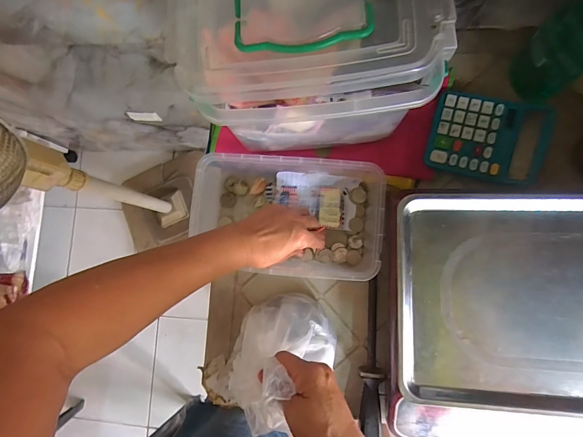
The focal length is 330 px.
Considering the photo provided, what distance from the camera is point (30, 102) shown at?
2.995 feet

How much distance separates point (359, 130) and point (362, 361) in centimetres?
33.0

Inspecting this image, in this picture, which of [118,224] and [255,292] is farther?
[118,224]

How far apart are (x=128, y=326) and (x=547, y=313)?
447mm

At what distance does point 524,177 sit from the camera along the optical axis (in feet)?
1.50

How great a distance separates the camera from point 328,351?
45.2 centimetres

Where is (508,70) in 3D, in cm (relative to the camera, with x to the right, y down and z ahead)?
(32.6, -22.3, 50.0)

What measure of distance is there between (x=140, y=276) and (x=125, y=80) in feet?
2.07

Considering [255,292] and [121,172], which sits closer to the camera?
[255,292]

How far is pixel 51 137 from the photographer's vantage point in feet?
3.98

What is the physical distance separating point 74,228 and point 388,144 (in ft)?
4.26

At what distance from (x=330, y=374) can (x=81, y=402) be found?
1.29 m

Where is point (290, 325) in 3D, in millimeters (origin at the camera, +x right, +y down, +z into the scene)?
(-1, 142, 443)

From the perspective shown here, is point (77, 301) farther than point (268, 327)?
No

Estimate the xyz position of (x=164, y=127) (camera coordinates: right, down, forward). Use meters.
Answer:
(-0.394, -0.281, 1.029)

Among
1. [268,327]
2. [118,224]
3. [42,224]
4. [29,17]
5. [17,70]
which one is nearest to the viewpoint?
[268,327]

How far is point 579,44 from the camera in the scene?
1.261ft

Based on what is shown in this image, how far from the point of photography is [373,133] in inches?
18.48

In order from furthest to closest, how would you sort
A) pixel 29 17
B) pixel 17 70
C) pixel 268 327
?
pixel 17 70 → pixel 29 17 → pixel 268 327

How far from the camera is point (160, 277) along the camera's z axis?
13.06 inches

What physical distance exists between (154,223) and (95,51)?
0.66 meters

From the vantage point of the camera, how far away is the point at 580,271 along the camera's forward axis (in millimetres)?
373

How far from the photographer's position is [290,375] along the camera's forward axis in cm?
32.9
